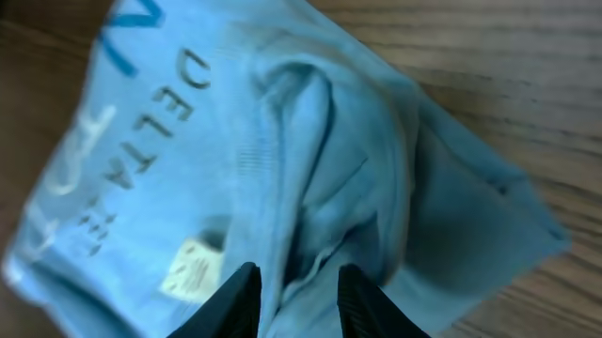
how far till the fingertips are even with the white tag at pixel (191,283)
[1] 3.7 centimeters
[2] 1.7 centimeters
1
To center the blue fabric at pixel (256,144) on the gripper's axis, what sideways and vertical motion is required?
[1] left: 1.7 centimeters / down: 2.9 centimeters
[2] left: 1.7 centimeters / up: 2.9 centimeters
2
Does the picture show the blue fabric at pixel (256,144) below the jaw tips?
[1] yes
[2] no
2
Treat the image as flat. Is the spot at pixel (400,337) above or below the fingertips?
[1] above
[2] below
2
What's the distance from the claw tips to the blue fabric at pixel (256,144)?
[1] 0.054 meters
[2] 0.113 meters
1
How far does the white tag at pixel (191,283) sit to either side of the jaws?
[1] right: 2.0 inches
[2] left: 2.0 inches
2
